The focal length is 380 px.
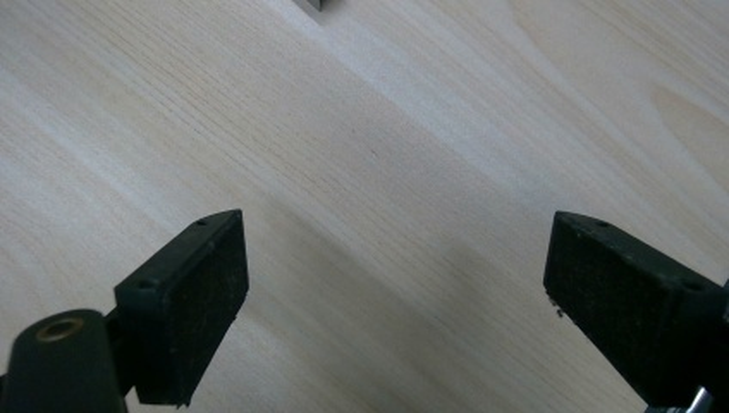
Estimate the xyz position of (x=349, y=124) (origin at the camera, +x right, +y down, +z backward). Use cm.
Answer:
(-0.5, -2.8, -12.8)

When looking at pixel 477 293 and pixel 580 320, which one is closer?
pixel 580 320

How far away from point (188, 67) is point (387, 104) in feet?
0.230

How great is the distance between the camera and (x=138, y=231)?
0.401 feet

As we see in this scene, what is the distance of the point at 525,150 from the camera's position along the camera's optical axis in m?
0.129

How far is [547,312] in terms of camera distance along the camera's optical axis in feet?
0.406

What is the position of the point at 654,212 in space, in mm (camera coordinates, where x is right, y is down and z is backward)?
(101, 2, -129)

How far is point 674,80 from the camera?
134 mm

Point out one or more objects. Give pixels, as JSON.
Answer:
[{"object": "staple strip", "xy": [315, 4]}]

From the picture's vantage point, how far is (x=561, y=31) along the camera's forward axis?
0.443 ft

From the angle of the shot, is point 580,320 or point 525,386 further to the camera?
point 525,386

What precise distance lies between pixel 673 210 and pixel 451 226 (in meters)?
0.078

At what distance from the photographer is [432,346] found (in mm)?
121

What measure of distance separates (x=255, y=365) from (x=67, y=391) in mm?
80

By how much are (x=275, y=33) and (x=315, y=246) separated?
0.250 ft

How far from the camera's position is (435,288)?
12.3cm

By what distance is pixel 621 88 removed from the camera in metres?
0.133
